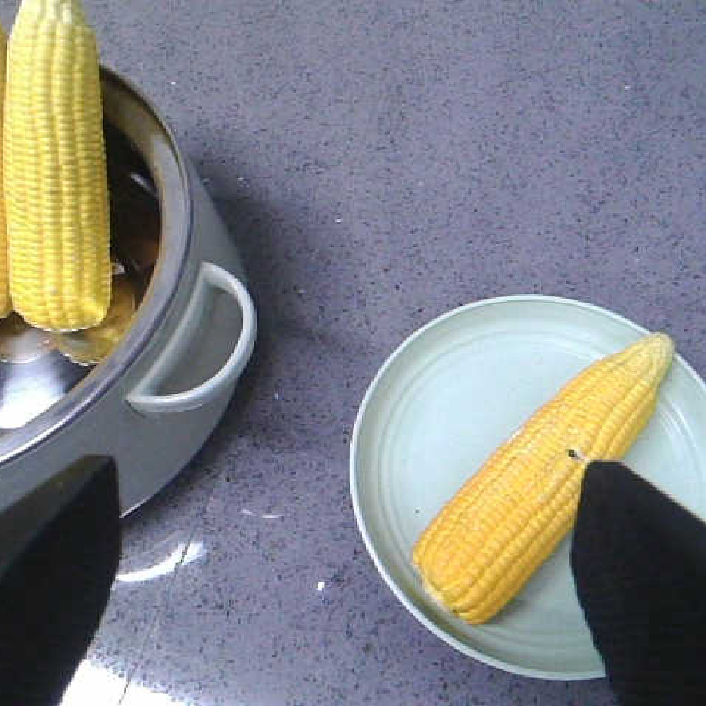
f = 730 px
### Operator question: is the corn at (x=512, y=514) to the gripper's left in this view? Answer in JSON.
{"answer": false}

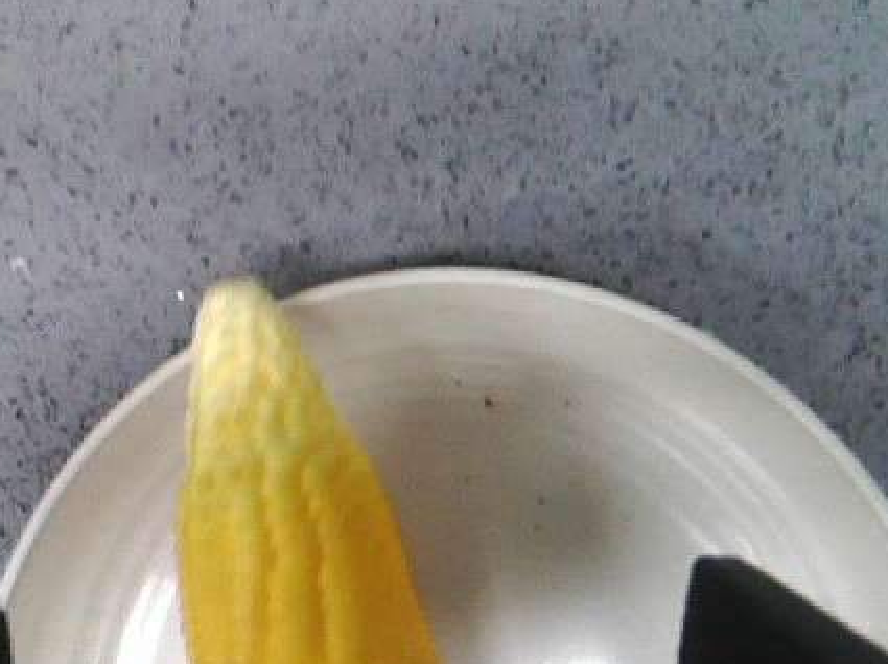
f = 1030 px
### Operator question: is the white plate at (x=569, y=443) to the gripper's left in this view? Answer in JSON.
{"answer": false}

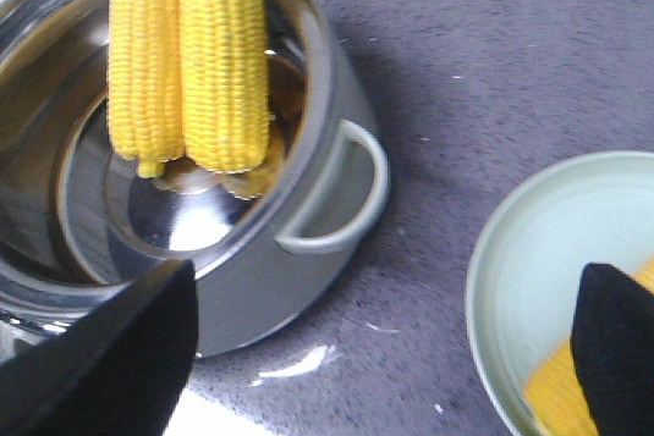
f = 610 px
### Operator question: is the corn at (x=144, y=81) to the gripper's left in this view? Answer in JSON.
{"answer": true}

